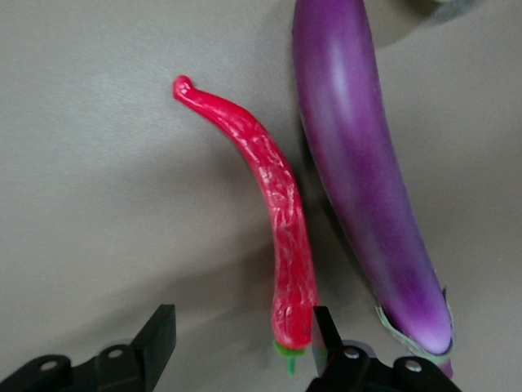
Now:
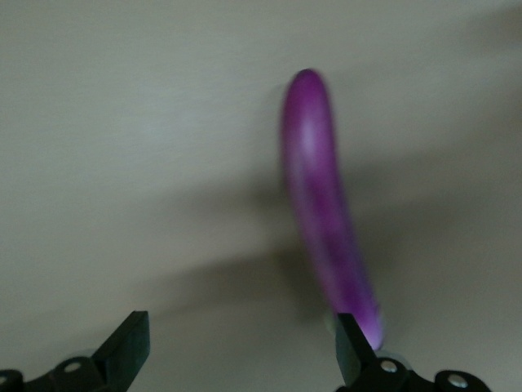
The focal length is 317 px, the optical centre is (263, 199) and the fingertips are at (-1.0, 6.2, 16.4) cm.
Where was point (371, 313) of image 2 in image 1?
[440, 301]
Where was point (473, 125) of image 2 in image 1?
out of view
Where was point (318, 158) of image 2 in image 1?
[356, 94]
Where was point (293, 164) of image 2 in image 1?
[320, 108]
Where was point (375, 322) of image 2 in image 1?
[447, 312]
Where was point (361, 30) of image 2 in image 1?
out of view
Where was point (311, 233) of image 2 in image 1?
[350, 209]
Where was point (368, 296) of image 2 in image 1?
[433, 281]
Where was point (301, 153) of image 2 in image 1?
[330, 91]
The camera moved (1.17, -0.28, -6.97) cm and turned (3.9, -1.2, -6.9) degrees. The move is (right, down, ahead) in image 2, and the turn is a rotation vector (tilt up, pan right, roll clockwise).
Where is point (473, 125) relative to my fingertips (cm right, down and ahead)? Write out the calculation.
In image 1: out of view, so can't triangulate
Depth by eye: about 25.5 cm
Right of the camera: about 17.1 cm
Down from the camera: about -6.0 cm
Offset = (right, down, depth) - fingertips = (17.1, -6.0, 25.5) - (-1.0, 6.2, 16.4) = (18.1, -12.2, 9.1) cm
Is that point where the fingertips would close? no
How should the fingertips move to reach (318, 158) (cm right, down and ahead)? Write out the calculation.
In image 1: (356, 94)
Lens distortion: small
Corrected for the turn = (356, 94) rotated by (-3.9, 1.2, 6.9) degrees = (372, 129)
Disparity in x = 372 - 318 = 54 px
Pixels from centre = 372 - 263 = 109 px
Depth = (focal length * move right - pixels from centre * move ahead) / disparity = (317 * 1.17 - 109 * (-6.97)) / 54 = (370.89 - (-759.73)) / 54 = 1130.62 / 54 = 20.9 cm
Right of the camera = (x - centre x) * depth / focal length = (318 - 263) * 20.9 / 317 = 3.6 cm
Down from the camera = (y - centre y) * depth / focal length = (158 - 199) * 20.9 / 317 = -2.7 cm
Offset = (right, down, depth) - fingertips = (3.6, -2.7, 20.9) - (-1.0, 6.2, 16.4) = (4.6, -8.9, 4.5) cm
Is that point where the fingertips would close? no
